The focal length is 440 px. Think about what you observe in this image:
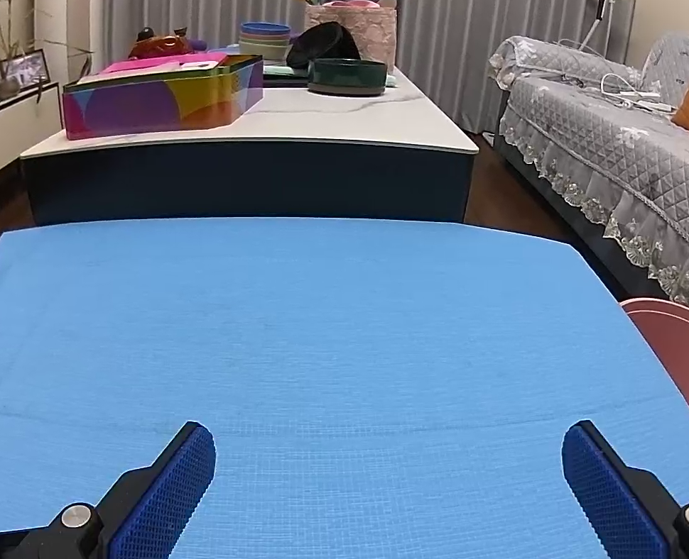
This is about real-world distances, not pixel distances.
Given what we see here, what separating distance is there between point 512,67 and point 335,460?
177.0 cm

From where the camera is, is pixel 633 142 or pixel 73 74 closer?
pixel 633 142

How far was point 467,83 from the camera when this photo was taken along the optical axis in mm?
2090

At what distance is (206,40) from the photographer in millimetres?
1946

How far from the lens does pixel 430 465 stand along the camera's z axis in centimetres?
24.1

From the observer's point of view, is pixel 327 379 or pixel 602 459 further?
pixel 327 379

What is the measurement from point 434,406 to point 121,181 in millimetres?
437

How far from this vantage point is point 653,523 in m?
0.06

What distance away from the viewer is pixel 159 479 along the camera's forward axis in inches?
3.18

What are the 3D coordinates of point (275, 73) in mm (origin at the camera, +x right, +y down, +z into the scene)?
(-145, -410, 798)

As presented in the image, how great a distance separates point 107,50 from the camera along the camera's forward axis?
1.87 meters

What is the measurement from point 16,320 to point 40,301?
0.03 m

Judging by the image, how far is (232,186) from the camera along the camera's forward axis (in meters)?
0.48

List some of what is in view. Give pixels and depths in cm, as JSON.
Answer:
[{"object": "white-topped coffee table", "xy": [263, 130], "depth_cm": 47.8}, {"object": "colourful box", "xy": [163, 98], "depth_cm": 45.7}]

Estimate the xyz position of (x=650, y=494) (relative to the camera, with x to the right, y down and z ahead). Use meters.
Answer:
(0.060, 0.042, 0.063)

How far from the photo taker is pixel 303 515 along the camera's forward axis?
211 millimetres

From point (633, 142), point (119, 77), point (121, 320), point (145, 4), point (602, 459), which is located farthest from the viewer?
point (145, 4)

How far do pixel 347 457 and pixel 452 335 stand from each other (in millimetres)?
145
